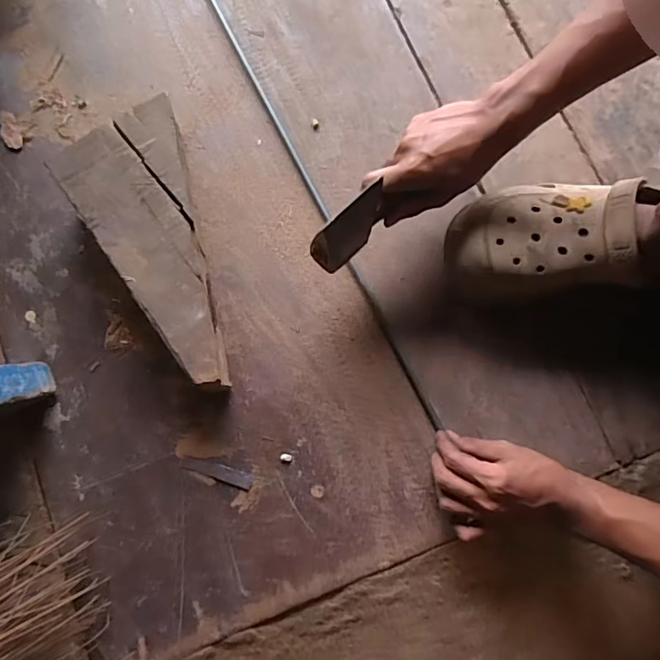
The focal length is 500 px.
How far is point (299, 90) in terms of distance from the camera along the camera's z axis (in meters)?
0.591

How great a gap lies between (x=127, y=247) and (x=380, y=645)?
1.507 ft

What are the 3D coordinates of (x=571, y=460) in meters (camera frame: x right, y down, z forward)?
(0.241, 0.131, 0.513)

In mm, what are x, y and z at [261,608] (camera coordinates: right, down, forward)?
(-66, 265, 476)

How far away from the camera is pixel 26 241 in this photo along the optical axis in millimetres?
541

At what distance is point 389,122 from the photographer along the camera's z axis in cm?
58.7

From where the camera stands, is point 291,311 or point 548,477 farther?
point 291,311

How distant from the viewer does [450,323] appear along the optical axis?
541mm

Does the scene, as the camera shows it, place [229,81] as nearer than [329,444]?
No

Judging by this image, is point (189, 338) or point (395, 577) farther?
point (395, 577)

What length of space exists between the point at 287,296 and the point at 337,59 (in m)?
0.296

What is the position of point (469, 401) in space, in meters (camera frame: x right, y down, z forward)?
(0.142, 0.074, 0.524)

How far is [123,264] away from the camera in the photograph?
46.0cm

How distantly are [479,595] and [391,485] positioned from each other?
0.141m

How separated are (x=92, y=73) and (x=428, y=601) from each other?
27.18 inches

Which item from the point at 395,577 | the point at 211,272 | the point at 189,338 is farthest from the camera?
the point at 211,272

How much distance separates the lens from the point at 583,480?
0.464m

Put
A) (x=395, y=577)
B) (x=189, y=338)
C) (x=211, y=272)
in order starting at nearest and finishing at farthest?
1. (x=189, y=338)
2. (x=395, y=577)
3. (x=211, y=272)

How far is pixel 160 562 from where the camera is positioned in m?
0.479

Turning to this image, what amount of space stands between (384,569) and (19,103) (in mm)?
651

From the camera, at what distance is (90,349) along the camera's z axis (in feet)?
1.697

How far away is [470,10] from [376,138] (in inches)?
8.02

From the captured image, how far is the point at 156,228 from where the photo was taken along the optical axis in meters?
0.468
